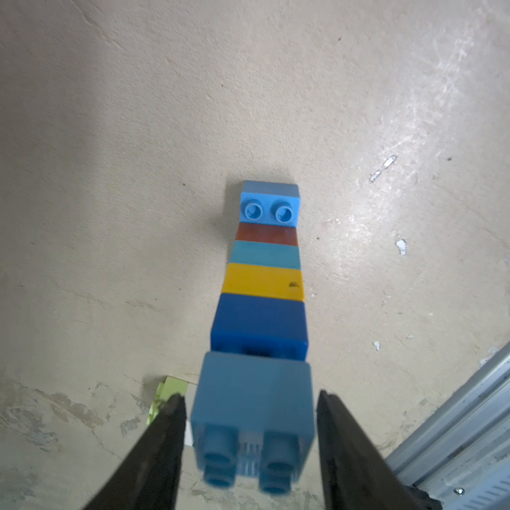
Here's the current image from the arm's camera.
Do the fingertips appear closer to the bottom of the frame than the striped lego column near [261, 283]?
Yep.

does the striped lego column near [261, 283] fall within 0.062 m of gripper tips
Yep.

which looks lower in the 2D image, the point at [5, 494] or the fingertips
The point at [5, 494].

